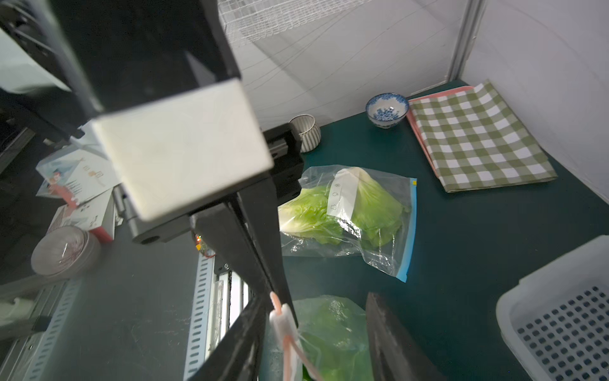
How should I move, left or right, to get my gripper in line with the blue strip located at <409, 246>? Right
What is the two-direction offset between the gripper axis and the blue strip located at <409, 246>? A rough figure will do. 0.20 m to the right and 0.22 m down
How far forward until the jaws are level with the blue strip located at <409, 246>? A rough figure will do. 0.29 m
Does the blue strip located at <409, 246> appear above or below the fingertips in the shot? Above
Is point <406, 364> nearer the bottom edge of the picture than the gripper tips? Yes
